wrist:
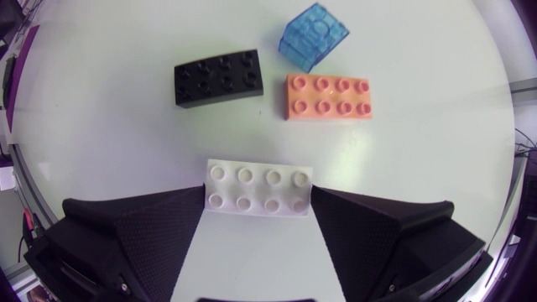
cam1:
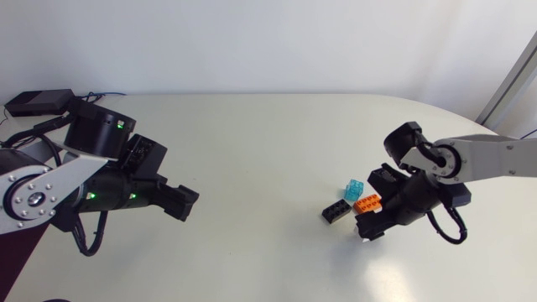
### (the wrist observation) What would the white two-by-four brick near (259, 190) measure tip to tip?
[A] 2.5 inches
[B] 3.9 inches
[A]

